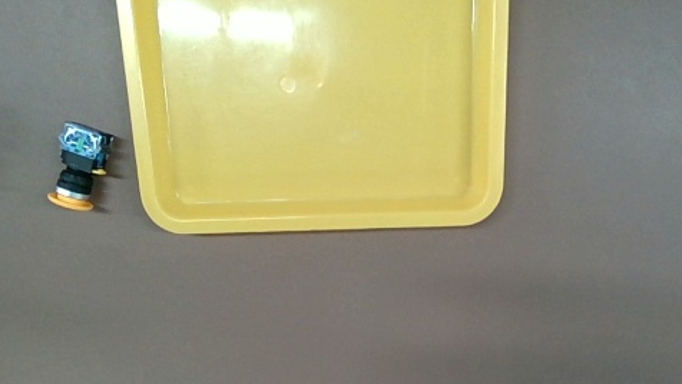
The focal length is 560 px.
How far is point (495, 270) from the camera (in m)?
0.56
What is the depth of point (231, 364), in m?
0.58
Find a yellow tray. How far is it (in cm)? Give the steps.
Position in the image: (315, 66)
Edge pixels: (126, 78), (505, 78)
Size in the image = 505 - 126 = 379 px
Actual size: about 33.4 cm
Depth = focal length * actual size / size in the image = 560 * 33.4 / 379 = 49.4 cm
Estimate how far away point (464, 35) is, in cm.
50.3
